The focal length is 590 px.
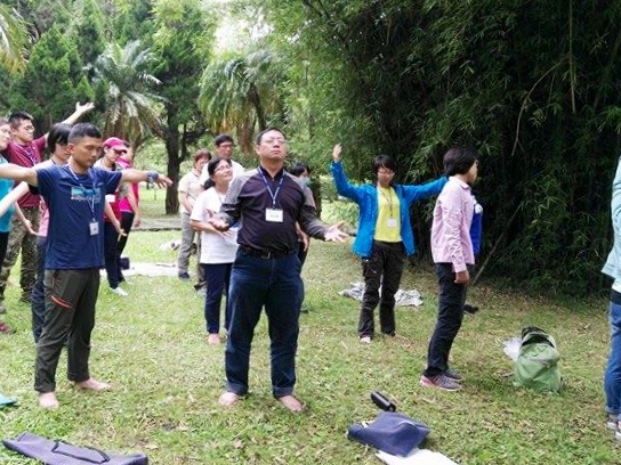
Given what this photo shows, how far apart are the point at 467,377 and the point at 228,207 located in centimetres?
213

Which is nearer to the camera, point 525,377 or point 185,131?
point 525,377

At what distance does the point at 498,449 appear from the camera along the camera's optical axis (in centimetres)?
304

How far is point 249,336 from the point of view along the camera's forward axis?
10.6 ft

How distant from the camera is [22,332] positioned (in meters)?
4.31

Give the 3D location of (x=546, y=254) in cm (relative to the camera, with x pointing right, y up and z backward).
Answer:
(255, -24, -655)

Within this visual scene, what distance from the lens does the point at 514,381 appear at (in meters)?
4.08

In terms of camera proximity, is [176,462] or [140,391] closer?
[176,462]

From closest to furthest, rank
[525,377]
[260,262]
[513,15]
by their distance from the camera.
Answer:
1. [260,262]
2. [525,377]
3. [513,15]

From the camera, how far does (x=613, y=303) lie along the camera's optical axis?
3382 mm

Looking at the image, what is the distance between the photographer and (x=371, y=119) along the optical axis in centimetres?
718

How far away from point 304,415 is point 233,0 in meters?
11.9

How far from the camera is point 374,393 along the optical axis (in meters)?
3.41

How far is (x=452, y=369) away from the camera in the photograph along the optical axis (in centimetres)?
428

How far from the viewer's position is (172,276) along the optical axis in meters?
7.27

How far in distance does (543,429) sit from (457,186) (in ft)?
4.83

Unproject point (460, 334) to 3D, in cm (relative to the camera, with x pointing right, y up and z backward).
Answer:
(133, -91, -535)

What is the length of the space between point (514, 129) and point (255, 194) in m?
4.17

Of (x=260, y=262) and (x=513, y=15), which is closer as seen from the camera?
(x=260, y=262)

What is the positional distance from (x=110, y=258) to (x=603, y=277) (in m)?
5.29

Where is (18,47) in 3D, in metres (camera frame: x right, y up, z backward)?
(-5.40, 3.44, -10.70)

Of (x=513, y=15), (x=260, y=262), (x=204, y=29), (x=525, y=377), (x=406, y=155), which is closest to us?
(x=260, y=262)

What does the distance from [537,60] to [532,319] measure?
2.54 meters
